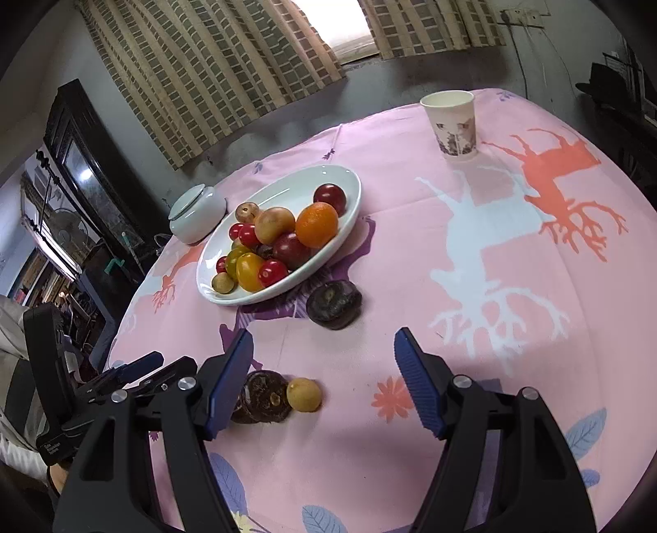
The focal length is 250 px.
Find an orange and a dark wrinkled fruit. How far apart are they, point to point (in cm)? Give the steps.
Orange: at (317, 224), depth: about 22.5 cm
Dark wrinkled fruit: at (334, 304), depth: about 20.2 cm
Difference in the image plane: about 7.0 cm
Depth difference = 22.5 - 20.2 = 2.3 cm
Distance = sqrt(difference in the image plane^2 + depth difference^2) = sqrt(7.0^2 + 2.3^2) = 7.4 cm
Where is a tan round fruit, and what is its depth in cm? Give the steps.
Position in the image: (274, 224)
Opposite edges: (256, 234), (291, 212)
Apparent span = sqrt((291 - 256)^2 + (234 - 212)^2) = 41 px
Physical span: about 4.4 cm
Distance from the camera = focal length * physical span / apparent span = 250 * 4.4 / 41 = 26.8 cm
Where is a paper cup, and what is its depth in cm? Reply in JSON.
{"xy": [452, 123], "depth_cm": 23.6}
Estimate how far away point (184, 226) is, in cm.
45.4
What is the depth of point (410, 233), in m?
0.24
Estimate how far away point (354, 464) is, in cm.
13.1
